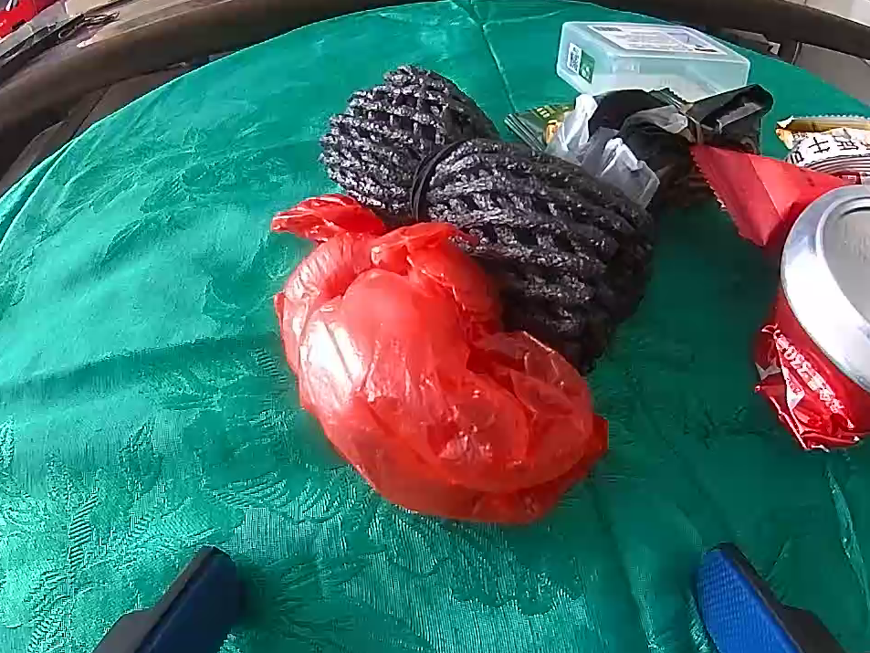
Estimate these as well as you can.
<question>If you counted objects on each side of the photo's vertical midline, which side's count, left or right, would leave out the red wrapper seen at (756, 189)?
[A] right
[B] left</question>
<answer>[B] left</answer>
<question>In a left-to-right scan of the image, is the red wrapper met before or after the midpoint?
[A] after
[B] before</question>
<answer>[A] after</answer>
